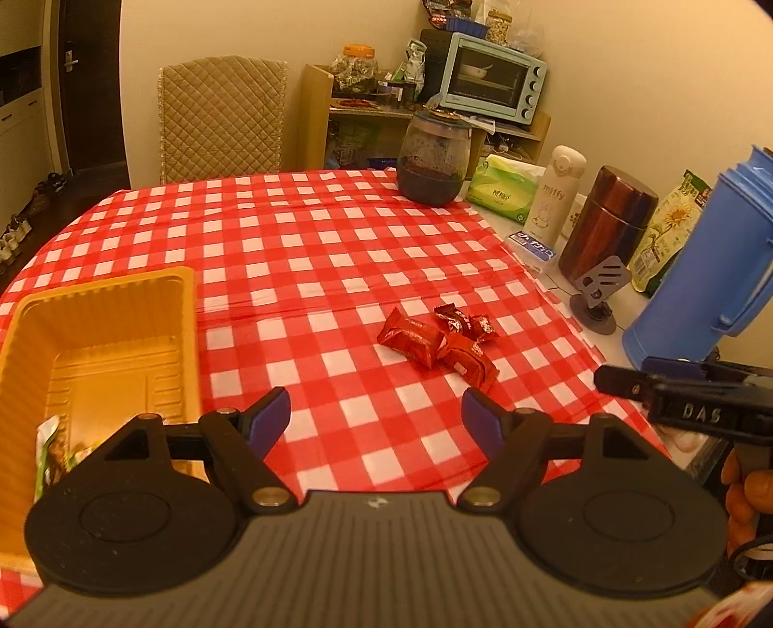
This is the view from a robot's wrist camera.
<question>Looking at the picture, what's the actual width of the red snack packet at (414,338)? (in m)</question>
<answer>about 0.038 m</answer>
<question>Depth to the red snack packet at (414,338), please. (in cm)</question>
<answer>about 35.3 cm</answer>
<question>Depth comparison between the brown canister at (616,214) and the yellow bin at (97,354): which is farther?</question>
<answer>the brown canister</answer>
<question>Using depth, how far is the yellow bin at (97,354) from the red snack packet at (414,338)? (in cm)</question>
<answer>about 33.5 cm</answer>
